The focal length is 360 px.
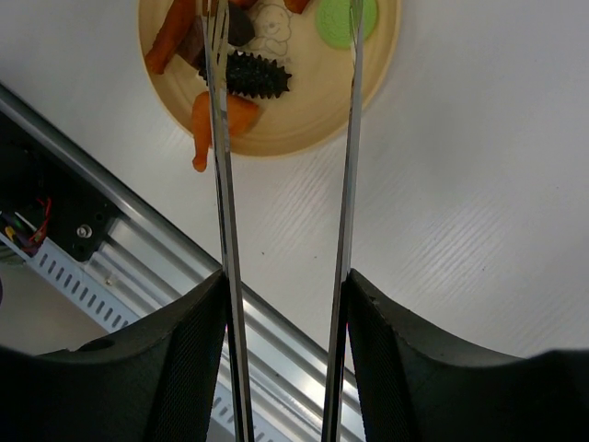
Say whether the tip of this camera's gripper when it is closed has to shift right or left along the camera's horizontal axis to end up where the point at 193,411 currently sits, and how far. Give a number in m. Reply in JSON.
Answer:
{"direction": "left", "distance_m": 0.022}

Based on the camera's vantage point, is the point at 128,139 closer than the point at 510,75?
No

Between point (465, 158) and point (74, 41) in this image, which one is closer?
point (465, 158)

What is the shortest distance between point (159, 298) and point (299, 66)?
24.7cm

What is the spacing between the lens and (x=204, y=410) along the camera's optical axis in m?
0.10

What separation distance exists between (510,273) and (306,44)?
0.24 m

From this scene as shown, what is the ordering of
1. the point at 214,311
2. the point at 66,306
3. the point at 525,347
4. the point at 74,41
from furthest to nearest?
the point at 66,306
the point at 74,41
the point at 525,347
the point at 214,311

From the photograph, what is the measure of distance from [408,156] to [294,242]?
117 mm

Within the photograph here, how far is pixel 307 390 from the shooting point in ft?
1.11

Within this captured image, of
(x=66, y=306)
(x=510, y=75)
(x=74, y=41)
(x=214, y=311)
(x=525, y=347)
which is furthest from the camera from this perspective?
(x=66, y=306)

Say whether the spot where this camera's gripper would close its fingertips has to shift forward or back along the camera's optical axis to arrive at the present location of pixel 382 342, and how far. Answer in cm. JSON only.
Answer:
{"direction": "back", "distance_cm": 6.4}

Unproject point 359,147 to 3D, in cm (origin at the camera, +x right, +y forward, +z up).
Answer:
(5.2, 28.7, 6.1)

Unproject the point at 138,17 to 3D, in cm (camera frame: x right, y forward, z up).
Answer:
(-12.0, 27.4, 15.9)

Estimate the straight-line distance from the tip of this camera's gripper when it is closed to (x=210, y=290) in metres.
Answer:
0.04

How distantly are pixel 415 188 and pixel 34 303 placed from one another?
0.41 m

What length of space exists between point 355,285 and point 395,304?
20 mm

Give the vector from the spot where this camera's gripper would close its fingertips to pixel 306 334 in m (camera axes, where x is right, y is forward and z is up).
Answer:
(0.014, 0.180, -0.081)

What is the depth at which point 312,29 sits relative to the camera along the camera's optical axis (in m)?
0.27

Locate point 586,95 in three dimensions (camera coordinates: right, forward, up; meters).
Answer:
(0.205, 0.250, 0.090)

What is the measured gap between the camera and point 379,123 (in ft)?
0.92

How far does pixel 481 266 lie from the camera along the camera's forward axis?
286mm

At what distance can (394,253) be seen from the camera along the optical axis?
0.30 m

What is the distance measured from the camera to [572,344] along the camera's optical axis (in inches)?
11.16

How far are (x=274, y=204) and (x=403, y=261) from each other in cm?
11.7

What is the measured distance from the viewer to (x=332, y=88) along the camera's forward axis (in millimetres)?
277

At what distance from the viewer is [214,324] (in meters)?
0.11

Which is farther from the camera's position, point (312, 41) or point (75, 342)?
point (75, 342)
